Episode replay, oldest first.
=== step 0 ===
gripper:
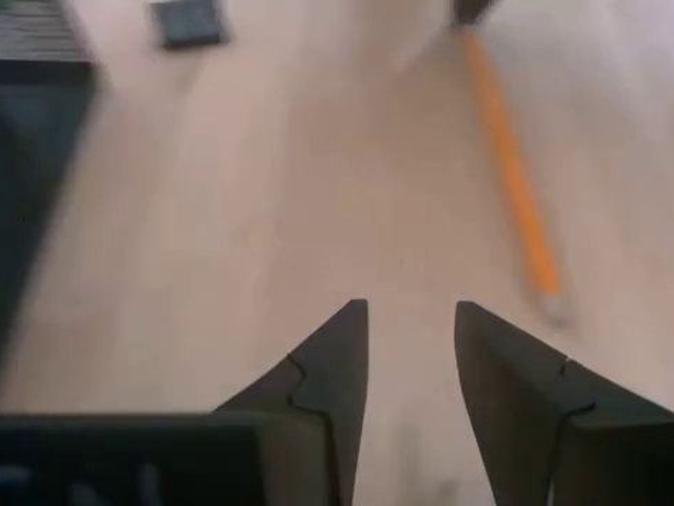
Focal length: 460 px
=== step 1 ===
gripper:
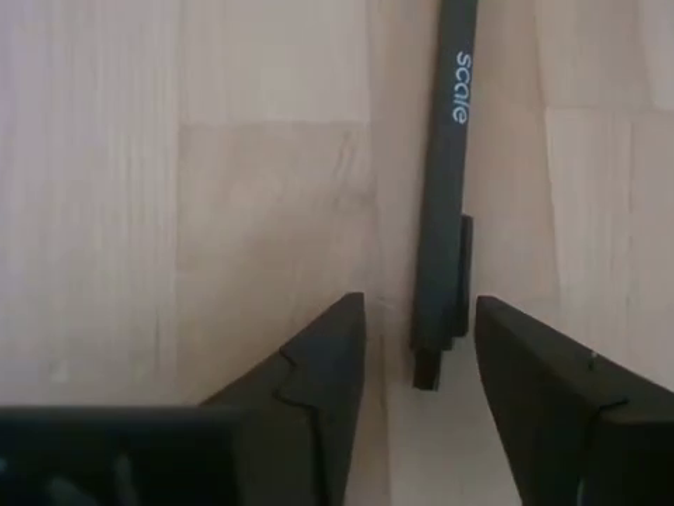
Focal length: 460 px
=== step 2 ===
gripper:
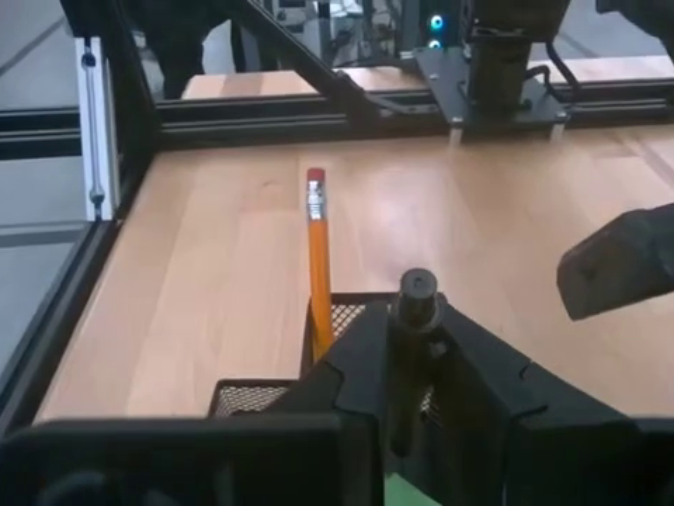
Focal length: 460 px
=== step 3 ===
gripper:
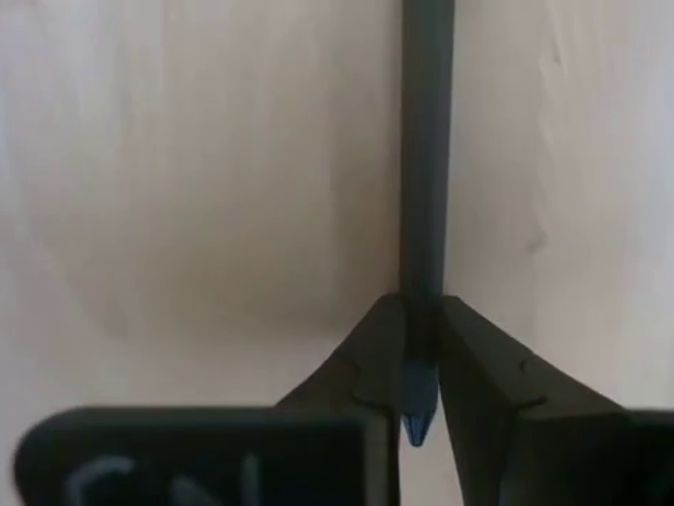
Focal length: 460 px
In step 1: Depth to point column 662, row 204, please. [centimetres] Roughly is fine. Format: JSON {"result_cm": 11}
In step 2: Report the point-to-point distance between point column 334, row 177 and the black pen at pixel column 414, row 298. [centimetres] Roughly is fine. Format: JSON {"result_cm": 33}
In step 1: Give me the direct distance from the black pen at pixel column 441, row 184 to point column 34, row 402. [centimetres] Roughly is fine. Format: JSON {"result_cm": 9}
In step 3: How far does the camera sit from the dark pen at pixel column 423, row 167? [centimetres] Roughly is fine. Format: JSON {"result_cm": 8}
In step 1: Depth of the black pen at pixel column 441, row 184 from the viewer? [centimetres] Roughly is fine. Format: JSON {"result_cm": 10}
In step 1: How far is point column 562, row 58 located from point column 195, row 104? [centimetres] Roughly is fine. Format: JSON {"result_cm": 9}
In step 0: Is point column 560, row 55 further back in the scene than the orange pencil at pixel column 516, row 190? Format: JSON {"result": true}
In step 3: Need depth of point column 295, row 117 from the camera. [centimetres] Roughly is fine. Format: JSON {"result_cm": 8}
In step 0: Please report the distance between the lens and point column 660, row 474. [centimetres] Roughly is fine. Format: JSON {"result_cm": 4}
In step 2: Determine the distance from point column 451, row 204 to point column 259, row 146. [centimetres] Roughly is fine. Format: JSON {"result_cm": 21}
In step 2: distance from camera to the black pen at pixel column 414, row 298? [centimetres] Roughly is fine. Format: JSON {"result_cm": 9}
